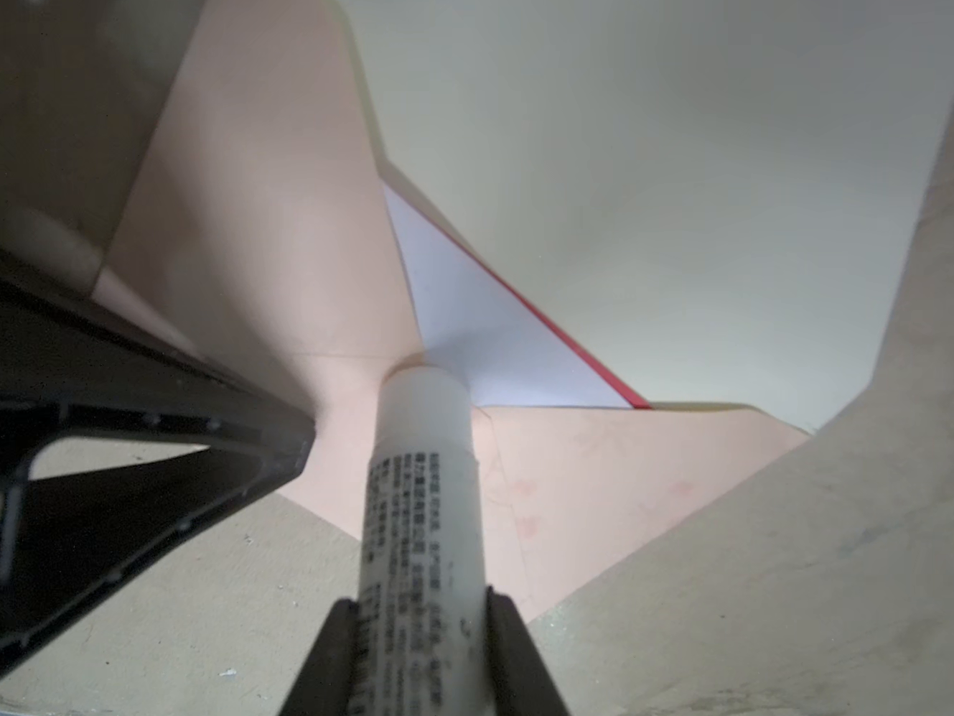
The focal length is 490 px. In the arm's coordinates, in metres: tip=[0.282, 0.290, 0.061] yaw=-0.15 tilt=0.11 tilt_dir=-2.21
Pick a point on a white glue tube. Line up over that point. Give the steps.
White glue tube: at (422, 715)
Spot straight below the gripper: (425, 453)
Gap right in the picture ≈ 0.002 m
Gap up in the picture ≈ 0.020 m, ignoring height (the point only appears below the landing spot because of the viewpoint)
Picture right, in the arm's axes = (cos(yaw), sin(yaw)) = (cos(-0.15), sin(-0.15)) = (0.989, -0.149)
Picture up, in the arm's axes = (-sin(yaw), cos(yaw)) = (0.149, 0.989)
Move = gap right · picture right + gap up · picture up = 0.002 · (0.989, -0.149) + 0.020 · (0.149, 0.989) = (0.005, 0.019) m
Goal = tip + move = (0.282, 0.290) + (0.005, 0.019) = (0.287, 0.309) m
Distance to move = √(0.005² + 0.019²) = 0.01965 m
Already lined up (within 0.02 m)? 0.01965 < 0.02, so yes
